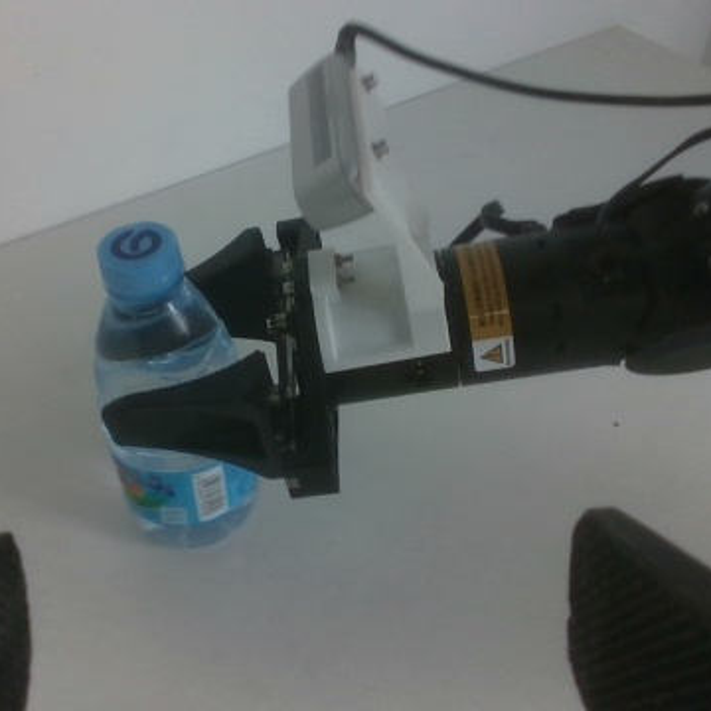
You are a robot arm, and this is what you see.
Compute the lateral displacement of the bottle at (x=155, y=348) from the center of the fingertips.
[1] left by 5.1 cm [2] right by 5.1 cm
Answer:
[1]
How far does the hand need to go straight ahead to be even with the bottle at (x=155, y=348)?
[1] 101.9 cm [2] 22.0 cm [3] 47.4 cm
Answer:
[2]
